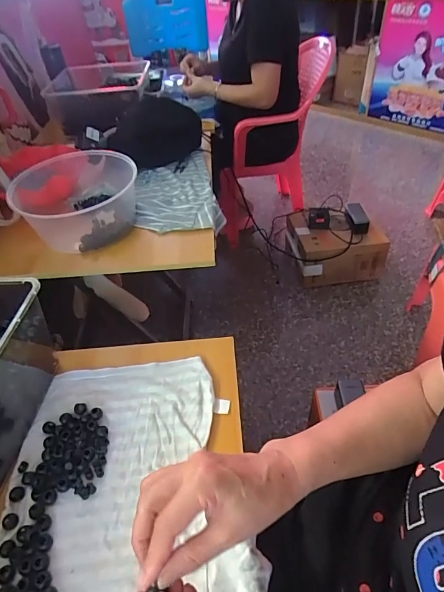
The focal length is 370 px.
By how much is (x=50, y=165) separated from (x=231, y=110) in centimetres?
73.1

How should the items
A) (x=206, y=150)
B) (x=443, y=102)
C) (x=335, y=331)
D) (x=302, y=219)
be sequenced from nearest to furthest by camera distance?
(x=206, y=150) → (x=335, y=331) → (x=302, y=219) → (x=443, y=102)

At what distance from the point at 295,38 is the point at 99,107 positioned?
816 millimetres

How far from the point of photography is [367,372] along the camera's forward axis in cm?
109.1

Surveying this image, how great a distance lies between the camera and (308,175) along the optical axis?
2.025 meters

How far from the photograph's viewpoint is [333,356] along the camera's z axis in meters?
1.139

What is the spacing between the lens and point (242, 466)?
29.8 centimetres

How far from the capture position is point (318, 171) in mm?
2061

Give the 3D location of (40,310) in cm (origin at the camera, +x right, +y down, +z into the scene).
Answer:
(-23.9, 1.9, 49.1)

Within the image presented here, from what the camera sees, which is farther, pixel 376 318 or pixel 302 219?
pixel 302 219

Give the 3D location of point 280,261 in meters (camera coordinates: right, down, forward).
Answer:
(0.223, -0.131, 1.417)

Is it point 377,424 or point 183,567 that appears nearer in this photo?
point 183,567

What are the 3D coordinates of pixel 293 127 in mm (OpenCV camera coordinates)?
(243, -573, 1273)

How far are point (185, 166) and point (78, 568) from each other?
793mm

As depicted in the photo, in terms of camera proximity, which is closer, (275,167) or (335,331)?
(335,331)

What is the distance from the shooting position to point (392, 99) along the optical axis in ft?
7.654

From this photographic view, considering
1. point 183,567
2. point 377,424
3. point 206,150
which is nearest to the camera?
point 183,567

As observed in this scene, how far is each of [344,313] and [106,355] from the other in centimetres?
90.5

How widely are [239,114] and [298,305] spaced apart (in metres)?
0.679

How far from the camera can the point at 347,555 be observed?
38.7 centimetres

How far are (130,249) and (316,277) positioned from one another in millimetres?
799

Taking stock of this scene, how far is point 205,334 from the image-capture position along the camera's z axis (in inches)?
48.72

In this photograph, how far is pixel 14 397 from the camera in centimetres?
48.6
